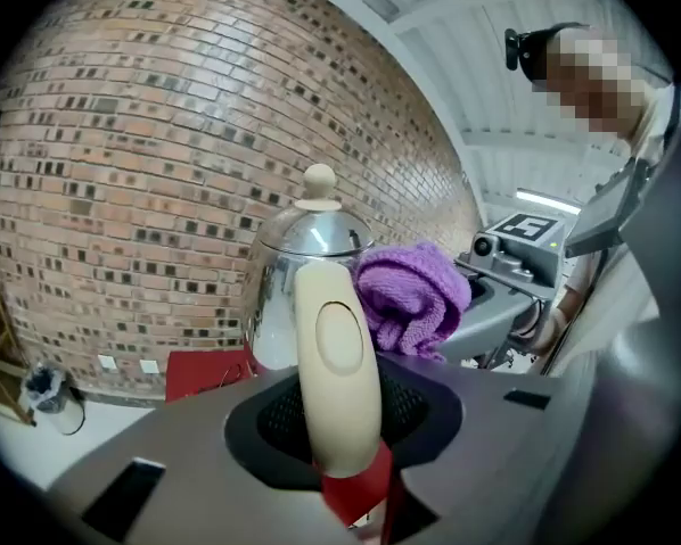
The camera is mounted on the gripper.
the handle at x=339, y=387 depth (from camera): 0.07 m
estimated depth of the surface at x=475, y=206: 2.37 m
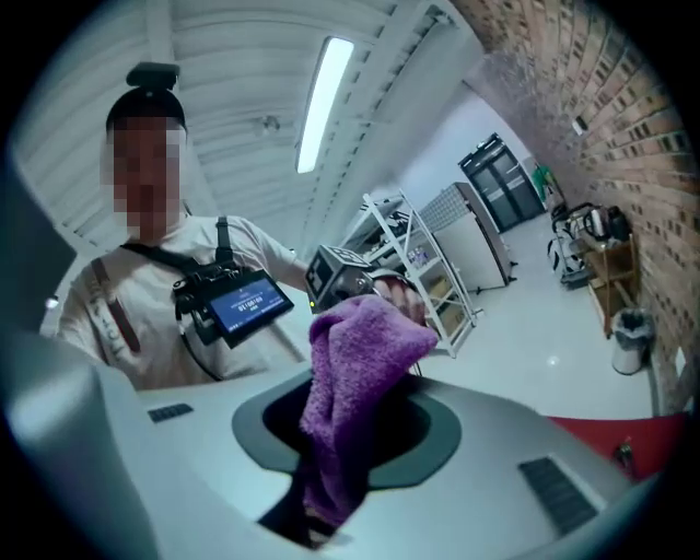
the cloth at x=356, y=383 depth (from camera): 0.07 m
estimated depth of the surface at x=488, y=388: 0.89 m
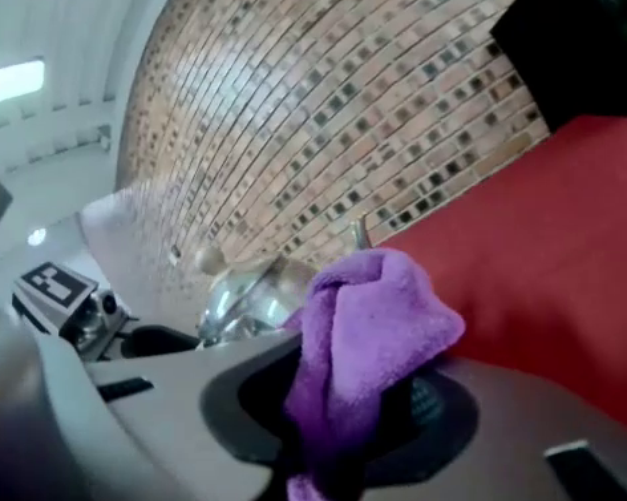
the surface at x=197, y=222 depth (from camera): 1.20 m
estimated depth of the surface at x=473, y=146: 0.46 m
